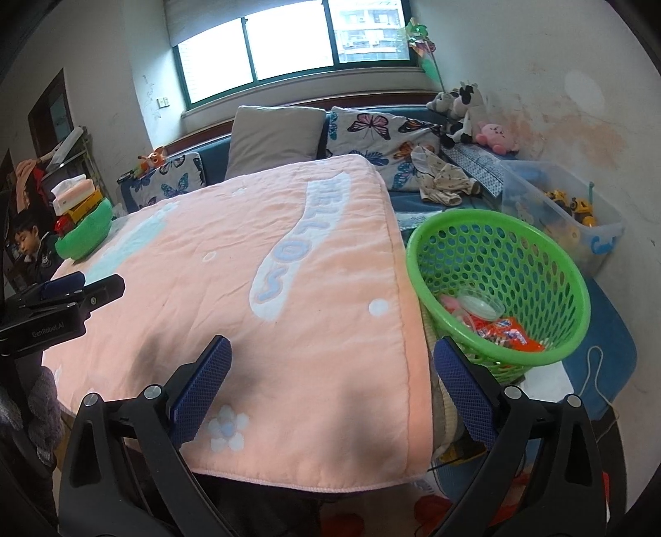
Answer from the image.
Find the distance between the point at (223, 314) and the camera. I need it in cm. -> About 28.4 centimeters
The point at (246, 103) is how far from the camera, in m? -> About 1.655 meters
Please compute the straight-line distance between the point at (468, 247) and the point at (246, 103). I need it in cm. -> About 202.2 centimeters
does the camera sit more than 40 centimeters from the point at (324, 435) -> No
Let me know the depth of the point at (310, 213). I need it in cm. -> About 43.9 centimeters
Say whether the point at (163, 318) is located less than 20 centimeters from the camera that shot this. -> No
